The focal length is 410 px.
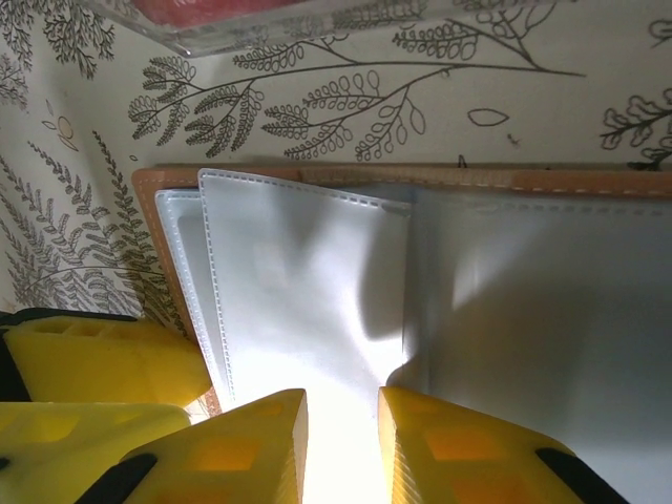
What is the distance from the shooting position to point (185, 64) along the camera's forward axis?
0.099 meters

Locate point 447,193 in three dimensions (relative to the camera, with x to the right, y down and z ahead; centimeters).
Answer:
(2.0, -1.1, 7.6)

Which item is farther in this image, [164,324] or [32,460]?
[164,324]

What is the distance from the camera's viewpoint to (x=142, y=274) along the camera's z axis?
145 mm

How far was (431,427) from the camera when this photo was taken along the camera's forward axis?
7.1 centimetres

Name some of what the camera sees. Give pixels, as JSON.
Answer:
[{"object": "clear sleeve", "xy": [305, 284]}]

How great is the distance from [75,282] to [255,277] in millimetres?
115

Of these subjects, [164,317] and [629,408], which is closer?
[629,408]

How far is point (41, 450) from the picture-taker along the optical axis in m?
0.080

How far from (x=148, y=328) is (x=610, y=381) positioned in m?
0.139

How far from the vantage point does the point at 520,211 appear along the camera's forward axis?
2.76 inches

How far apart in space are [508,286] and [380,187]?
0.101 feet

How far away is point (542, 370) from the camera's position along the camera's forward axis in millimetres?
80

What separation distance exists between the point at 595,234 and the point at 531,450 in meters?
0.036

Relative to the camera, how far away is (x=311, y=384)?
113mm

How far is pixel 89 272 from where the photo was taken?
164 millimetres

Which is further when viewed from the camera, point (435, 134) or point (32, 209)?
point (32, 209)

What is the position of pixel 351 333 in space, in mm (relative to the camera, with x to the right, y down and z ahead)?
(3, 20, 98)
